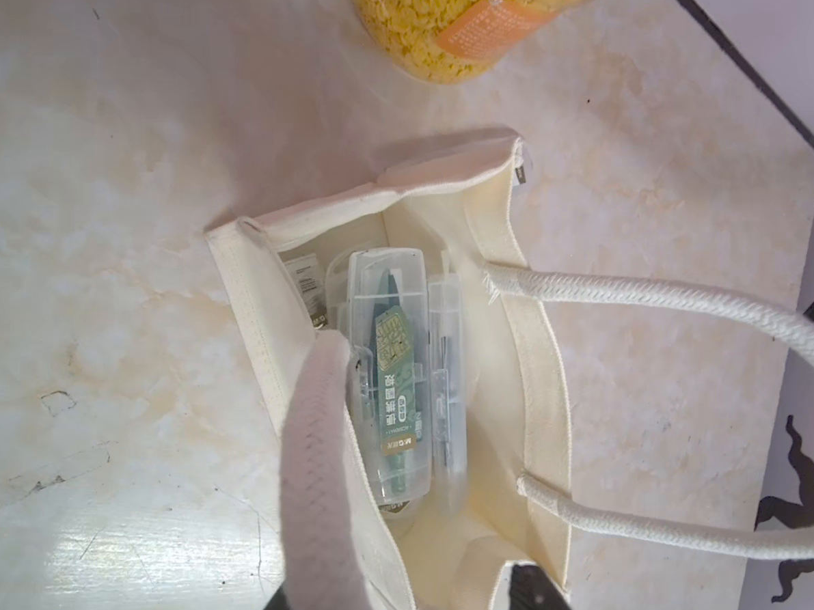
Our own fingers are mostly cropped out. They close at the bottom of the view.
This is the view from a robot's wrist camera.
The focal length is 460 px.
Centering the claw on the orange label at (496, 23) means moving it 0.05m to the right and 0.12m up.
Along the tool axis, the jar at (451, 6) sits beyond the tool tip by 0.25m.
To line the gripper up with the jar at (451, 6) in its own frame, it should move 0.03m to the right and 0.13m up.
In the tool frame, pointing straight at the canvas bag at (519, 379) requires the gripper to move down.
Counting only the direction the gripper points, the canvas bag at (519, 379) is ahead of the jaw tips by 0.15m.
